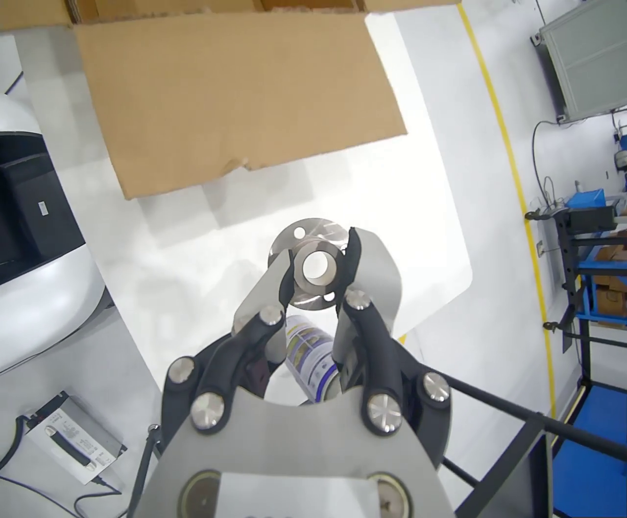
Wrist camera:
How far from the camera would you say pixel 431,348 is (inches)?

52.3 inches or so.

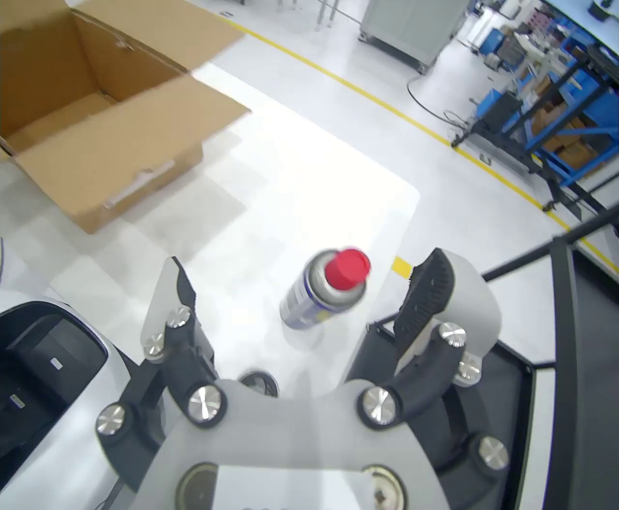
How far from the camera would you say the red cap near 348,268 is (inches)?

7.7 inches or so.

